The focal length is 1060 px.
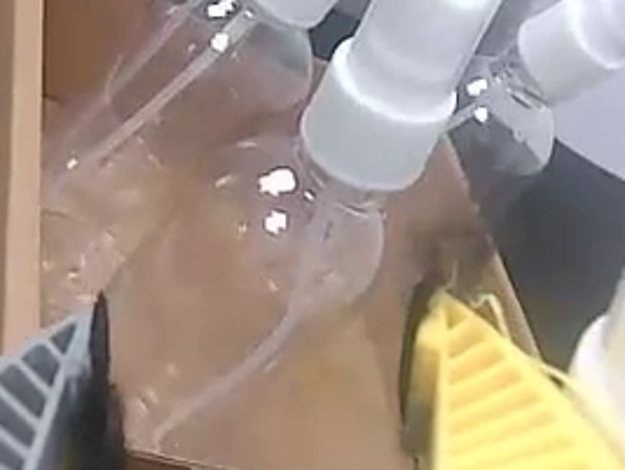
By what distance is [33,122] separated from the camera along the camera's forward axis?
22.1 centimetres

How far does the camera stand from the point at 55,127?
0.965 ft

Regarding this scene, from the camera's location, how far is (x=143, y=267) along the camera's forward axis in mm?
210

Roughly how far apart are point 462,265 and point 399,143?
140 mm

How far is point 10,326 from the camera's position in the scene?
18.6 cm

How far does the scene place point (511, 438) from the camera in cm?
11.2

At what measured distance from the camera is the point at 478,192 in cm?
29.4

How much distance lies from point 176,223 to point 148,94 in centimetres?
5.5

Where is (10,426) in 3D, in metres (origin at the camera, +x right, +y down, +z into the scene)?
(-0.030, 0.019, 0.106)

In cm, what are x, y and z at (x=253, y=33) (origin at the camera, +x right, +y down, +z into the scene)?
(-1.2, -4.2, 21.7)

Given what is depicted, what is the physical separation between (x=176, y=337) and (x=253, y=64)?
2.35 inches

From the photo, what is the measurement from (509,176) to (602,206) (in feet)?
0.788

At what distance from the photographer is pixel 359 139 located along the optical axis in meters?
0.172

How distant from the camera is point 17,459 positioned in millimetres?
103

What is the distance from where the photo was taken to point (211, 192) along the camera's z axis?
193mm

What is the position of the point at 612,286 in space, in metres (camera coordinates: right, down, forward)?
(0.127, 0.021, 0.467)
